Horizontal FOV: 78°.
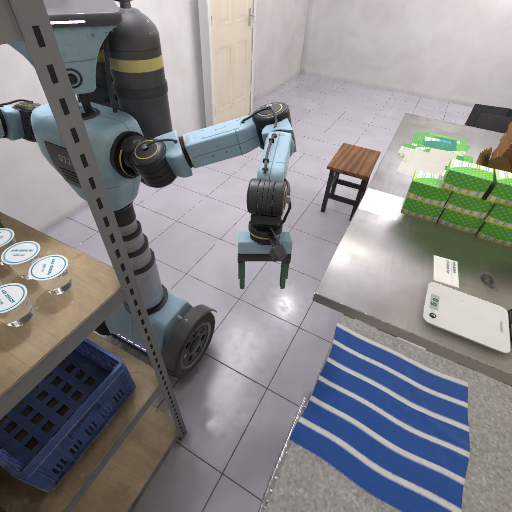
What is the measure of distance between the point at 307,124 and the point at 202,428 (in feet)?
11.671

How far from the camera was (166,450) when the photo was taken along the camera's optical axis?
1.250 metres

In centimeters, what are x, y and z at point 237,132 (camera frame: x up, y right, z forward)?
(30.3, -4.5, 77.4)

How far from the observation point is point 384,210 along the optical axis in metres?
1.278

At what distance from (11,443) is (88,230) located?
68.02 inches

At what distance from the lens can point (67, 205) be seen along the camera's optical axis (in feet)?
7.800

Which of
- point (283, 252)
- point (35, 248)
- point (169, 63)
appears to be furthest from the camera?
point (169, 63)

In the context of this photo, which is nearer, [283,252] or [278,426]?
[283,252]

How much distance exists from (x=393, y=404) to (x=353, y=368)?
0.336ft

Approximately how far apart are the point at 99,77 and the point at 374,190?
1.101 meters

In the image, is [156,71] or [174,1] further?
[174,1]

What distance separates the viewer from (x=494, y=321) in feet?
2.912

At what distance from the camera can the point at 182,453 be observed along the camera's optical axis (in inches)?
52.39

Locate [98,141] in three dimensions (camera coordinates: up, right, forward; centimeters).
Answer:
(28.5, -39.3, 78.6)

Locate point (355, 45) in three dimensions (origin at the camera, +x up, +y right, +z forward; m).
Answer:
(3.224, 1.524, 4.831)

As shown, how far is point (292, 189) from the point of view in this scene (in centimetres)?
282.6

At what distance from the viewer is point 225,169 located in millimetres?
3023

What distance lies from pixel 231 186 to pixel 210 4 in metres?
1.553

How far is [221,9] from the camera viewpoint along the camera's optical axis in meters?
2.880

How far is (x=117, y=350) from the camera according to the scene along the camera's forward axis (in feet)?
3.425

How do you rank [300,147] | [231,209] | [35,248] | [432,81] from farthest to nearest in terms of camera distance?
[432,81], [300,147], [231,209], [35,248]

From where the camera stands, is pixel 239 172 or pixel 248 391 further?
pixel 239 172

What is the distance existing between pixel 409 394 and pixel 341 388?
0.477 ft
